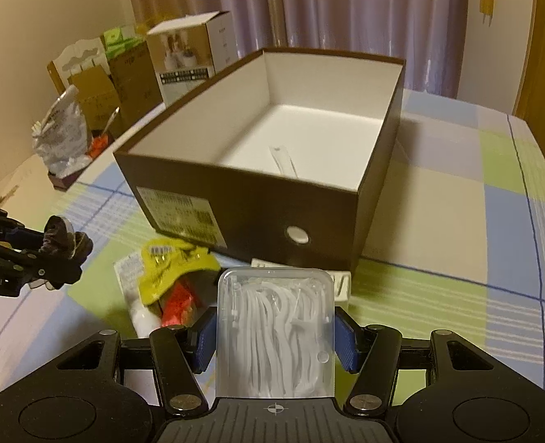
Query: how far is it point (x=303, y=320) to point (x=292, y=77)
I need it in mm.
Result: 462 mm
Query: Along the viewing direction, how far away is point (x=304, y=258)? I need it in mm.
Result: 254 mm
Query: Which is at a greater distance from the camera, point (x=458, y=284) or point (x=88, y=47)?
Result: point (x=88, y=47)
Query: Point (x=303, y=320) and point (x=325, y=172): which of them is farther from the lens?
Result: point (x=325, y=172)
